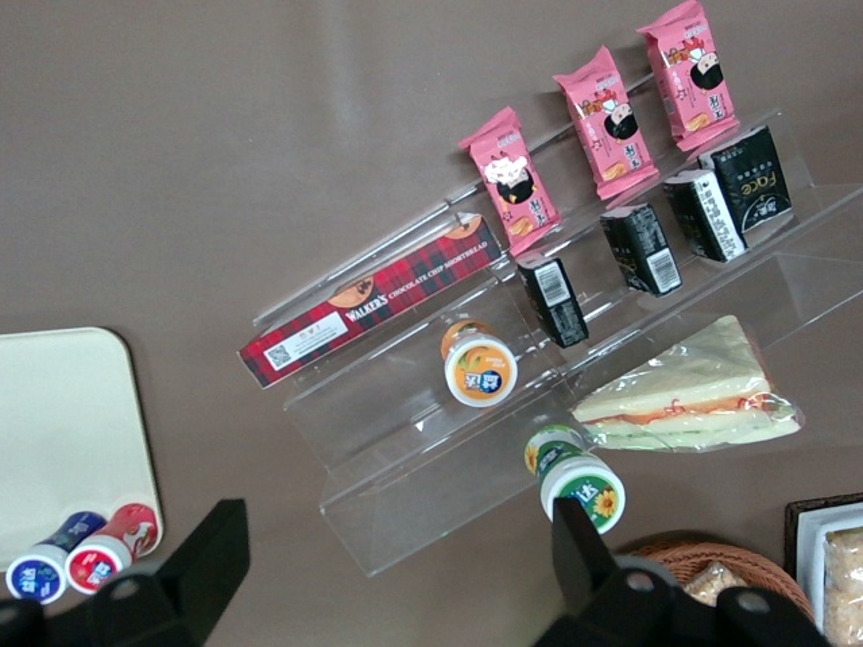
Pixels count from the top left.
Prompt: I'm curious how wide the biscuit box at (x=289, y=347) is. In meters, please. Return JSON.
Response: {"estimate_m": 0.041}

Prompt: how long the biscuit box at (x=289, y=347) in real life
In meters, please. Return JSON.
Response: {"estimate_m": 0.235}

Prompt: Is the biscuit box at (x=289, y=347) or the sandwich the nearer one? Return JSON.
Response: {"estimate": "sandwich"}

